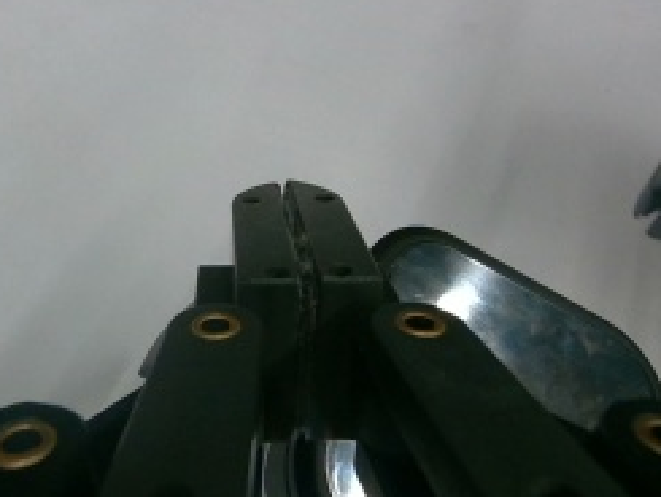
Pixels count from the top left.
spatial distance the lid at (513, 314) to the surface at (478, 206): 5.9 inches
the surface at (349, 368) camera distance: 3.4 inches
the surface at (82, 349) vs the lid at (513, 314) farther: the surface at (82, 349)
line length the surface at (206, 182) to the surface at (82, 349): 3.2 inches
closest to lens, the surface at (206, 182) or the surface at (478, 206): the surface at (206, 182)
